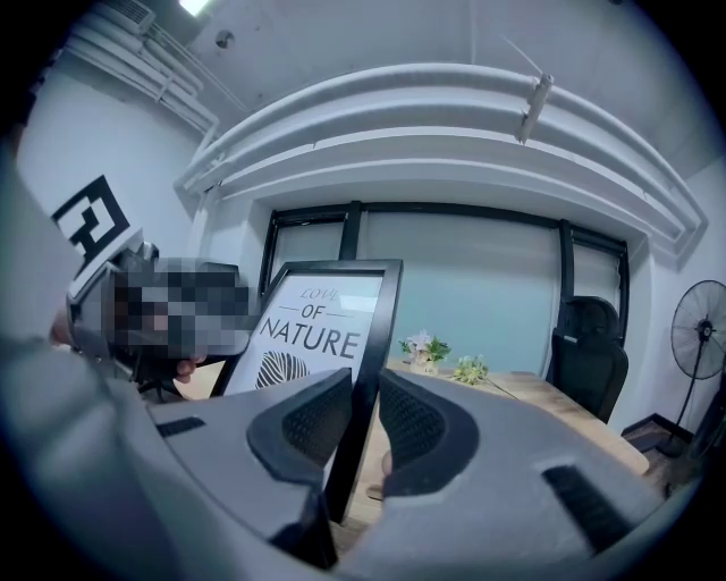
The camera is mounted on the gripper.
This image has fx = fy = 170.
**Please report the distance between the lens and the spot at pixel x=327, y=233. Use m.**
The estimated depth of the spot at pixel x=327, y=233 from the camera is 1.427 m.

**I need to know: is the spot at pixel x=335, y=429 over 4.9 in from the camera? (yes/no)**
No.

